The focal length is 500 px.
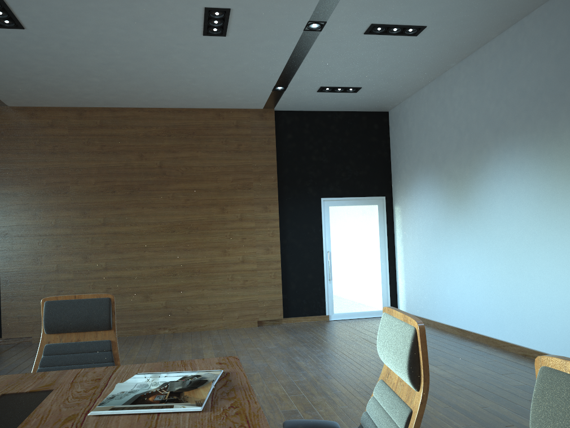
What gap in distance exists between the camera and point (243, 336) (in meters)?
7.50

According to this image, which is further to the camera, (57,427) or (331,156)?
(331,156)

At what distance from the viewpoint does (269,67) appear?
670 cm

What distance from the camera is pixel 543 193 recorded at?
5267 mm

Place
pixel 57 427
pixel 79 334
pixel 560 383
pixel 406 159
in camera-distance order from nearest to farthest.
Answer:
1. pixel 560 383
2. pixel 57 427
3. pixel 79 334
4. pixel 406 159

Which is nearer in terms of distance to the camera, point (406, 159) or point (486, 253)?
point (486, 253)

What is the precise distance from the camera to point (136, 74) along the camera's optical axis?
6742mm

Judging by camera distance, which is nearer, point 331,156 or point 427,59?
point 427,59

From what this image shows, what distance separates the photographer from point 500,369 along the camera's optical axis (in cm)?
502

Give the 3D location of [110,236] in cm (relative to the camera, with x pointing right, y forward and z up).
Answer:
(-281, 805, -37)

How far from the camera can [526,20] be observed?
5.50m

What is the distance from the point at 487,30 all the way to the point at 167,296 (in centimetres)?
594

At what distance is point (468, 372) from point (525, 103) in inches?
117

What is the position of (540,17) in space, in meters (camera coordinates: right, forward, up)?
(2.65, 5.29, 2.04)

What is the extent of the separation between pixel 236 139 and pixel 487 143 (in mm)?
4076

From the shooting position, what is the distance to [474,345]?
20.3 feet

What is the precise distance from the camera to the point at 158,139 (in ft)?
27.2

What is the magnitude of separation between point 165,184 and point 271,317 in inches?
112

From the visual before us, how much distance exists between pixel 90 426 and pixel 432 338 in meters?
5.91

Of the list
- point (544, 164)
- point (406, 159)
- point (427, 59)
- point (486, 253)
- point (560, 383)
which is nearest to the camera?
point (560, 383)

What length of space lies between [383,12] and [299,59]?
148 cm

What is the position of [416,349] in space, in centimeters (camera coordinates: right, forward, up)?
(38, 142, -39)

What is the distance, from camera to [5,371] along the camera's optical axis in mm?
5835
